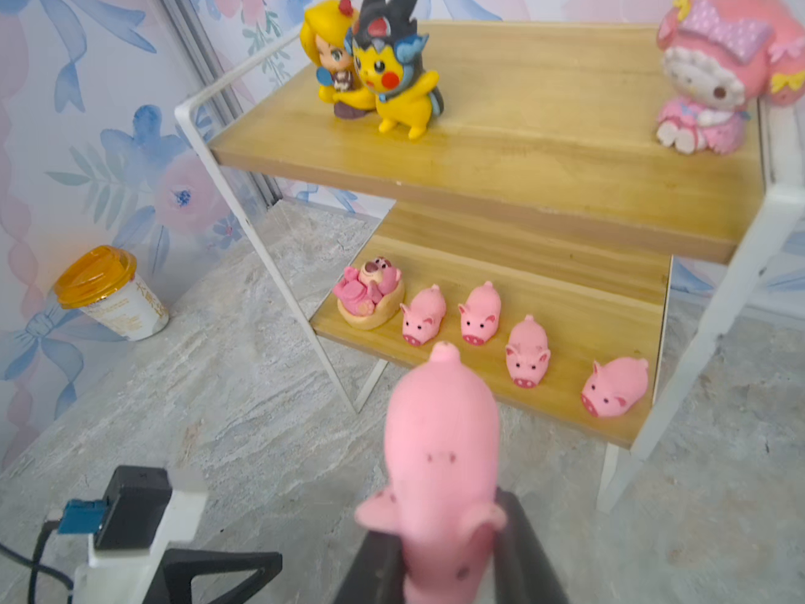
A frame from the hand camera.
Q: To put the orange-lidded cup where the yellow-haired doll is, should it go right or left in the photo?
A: right
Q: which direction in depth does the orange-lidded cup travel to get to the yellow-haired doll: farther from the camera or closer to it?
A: closer
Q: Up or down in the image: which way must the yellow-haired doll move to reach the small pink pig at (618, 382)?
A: down
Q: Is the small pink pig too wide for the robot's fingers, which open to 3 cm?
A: yep
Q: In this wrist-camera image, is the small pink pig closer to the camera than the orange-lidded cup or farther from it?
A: closer
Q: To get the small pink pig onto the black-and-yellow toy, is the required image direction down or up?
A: up
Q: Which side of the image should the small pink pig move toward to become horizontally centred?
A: left
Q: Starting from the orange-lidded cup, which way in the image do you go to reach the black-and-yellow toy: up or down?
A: up
